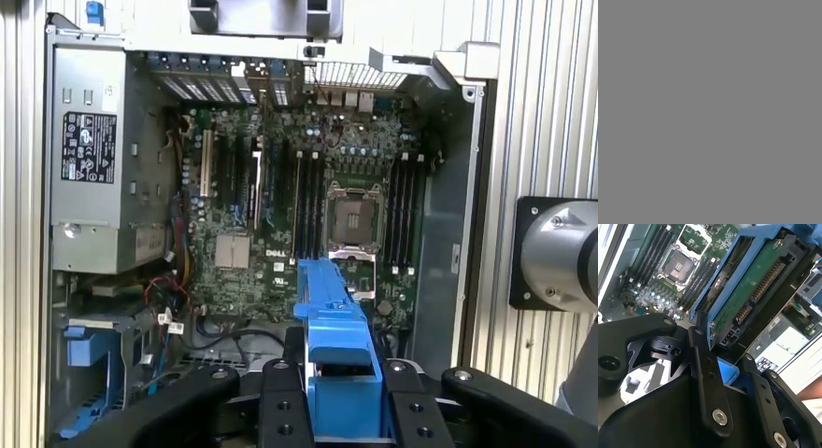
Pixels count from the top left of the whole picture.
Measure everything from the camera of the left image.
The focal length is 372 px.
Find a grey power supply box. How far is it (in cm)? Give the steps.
Location: (98, 168)
Endpoints: (111, 273), (114, 42)
Size in the image = √((114 - 111)² + (273 - 42)²) = 231 px
True size ≈ 21.8 cm
Distance from the camera = focal length × true size / size in the image = 372 × 21.8 / 231 = 35.1 cm
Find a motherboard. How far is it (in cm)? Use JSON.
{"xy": [281, 215], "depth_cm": 50.1}
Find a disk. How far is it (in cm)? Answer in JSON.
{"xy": [332, 360], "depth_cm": 11.4}
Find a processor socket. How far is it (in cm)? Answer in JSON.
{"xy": [353, 218], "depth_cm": 50.1}
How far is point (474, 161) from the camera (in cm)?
35.3
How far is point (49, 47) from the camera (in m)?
0.337
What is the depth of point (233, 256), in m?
0.501
